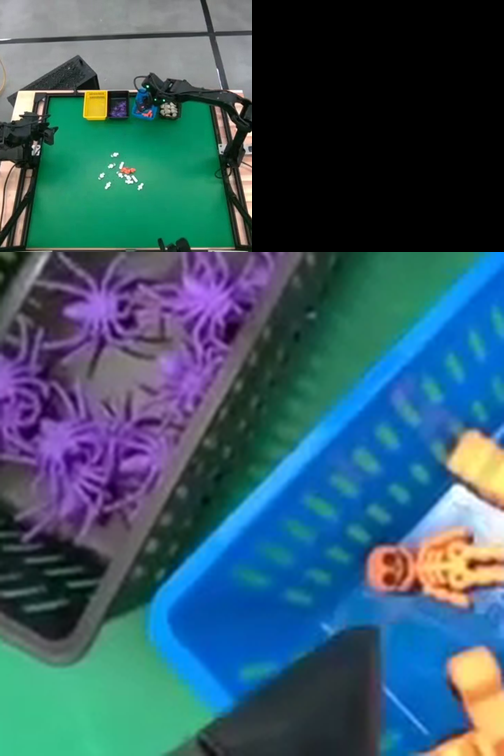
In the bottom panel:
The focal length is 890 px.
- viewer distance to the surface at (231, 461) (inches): 9
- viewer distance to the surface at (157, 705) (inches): 9
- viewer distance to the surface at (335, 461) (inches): 7
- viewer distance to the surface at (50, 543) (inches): 10
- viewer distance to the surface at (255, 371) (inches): 8
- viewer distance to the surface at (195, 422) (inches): 7
